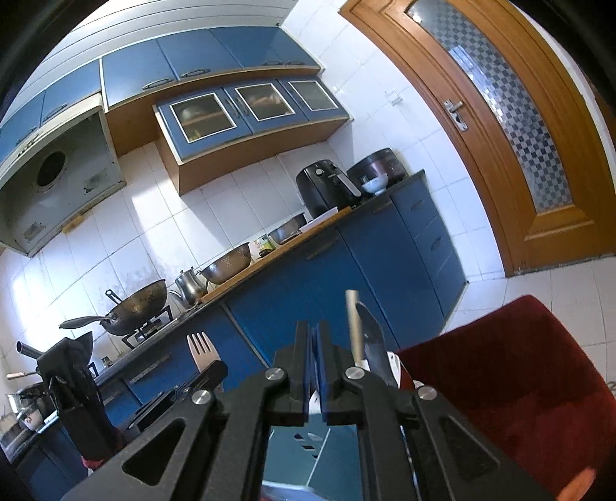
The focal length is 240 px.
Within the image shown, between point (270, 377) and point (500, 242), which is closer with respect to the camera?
point (270, 377)

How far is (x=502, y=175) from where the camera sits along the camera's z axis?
843 mm

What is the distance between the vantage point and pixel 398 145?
1.23m

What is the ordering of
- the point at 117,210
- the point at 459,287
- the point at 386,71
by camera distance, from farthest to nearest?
the point at 459,287 → the point at 386,71 → the point at 117,210

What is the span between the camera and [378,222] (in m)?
0.96

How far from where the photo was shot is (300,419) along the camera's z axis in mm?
65

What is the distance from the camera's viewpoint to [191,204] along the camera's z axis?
1.09 meters

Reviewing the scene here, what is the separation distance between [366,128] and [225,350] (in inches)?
57.86

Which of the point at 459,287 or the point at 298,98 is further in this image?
the point at 459,287

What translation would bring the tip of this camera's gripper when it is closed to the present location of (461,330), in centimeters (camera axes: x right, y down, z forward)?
(24.5, 6.4, 18.6)

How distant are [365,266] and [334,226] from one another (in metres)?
0.20

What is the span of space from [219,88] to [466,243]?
1.67 meters

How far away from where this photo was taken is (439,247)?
119.5 centimetres

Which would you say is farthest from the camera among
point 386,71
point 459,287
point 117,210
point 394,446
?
point 459,287

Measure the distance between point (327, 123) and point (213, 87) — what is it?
2.359 ft

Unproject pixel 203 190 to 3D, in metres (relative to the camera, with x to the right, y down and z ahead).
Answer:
(-0.563, -0.412, 1.128)

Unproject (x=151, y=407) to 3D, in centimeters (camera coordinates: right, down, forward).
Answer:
(-14.8, 13.1, 15.6)

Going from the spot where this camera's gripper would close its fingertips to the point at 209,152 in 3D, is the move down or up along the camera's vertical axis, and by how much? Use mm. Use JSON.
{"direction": "up", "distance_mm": 533}

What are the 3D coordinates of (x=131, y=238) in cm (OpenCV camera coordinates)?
(-87.2, -14.5, 91.7)

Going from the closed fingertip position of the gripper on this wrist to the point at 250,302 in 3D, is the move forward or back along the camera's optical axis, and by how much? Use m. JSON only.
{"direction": "forward", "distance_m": 0.528}

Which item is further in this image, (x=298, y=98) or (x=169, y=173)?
(x=298, y=98)

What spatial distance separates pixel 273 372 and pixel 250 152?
126.1cm

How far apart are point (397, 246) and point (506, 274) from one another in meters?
0.82

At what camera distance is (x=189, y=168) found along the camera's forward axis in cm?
87.2

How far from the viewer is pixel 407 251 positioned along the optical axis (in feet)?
3.39

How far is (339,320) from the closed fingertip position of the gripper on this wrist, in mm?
689

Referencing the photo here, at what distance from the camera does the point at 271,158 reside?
1.35m
